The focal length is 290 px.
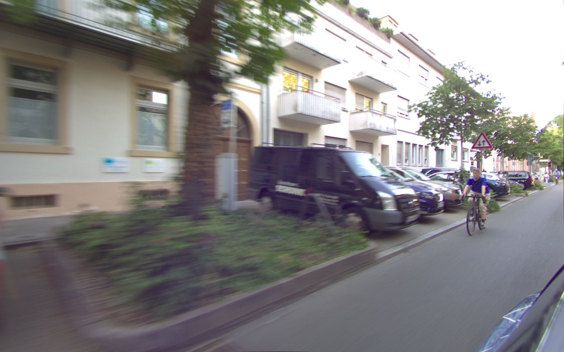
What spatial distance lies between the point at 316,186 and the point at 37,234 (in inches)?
229

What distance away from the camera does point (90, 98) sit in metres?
7.82

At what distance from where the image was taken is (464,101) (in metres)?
12.5

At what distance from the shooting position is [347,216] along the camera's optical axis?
6.52 meters

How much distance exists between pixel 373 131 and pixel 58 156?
50.5 feet

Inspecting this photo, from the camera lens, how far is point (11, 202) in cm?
684

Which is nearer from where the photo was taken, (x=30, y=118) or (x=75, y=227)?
(x=75, y=227)

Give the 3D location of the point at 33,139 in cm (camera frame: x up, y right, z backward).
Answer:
(79, -601, -718)

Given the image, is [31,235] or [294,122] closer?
[31,235]

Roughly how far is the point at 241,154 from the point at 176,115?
302 centimetres

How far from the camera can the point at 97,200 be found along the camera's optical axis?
7895 millimetres

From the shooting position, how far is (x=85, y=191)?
7725mm

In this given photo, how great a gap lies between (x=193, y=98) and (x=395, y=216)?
4.62 m

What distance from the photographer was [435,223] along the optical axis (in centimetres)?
811

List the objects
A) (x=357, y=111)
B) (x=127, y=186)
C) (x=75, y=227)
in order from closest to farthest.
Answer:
(x=127, y=186), (x=75, y=227), (x=357, y=111)

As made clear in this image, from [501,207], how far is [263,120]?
10.2m

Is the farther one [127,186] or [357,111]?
[357,111]

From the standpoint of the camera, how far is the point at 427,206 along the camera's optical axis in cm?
808

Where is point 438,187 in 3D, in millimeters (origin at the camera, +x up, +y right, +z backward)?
(-428, 4781, -8697)

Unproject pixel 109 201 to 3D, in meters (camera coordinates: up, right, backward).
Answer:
(-0.79, -4.71, -8.12)

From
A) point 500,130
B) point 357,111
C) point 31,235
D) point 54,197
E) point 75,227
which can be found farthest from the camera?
point 500,130

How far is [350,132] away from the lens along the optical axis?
16582 mm

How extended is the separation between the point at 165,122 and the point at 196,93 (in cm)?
648
